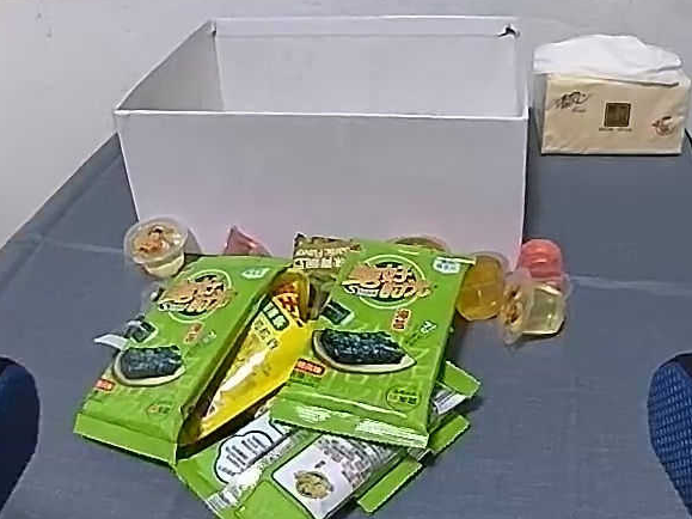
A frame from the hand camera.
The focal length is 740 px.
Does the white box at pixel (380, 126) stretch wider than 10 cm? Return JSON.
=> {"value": true}
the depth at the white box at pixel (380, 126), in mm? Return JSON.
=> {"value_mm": 467}
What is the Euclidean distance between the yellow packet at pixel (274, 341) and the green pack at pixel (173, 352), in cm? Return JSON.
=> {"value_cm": 5.8}
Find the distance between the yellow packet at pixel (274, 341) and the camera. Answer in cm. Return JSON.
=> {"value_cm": 40.1}
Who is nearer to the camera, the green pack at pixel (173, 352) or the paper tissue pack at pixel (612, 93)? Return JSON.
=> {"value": "green pack"}
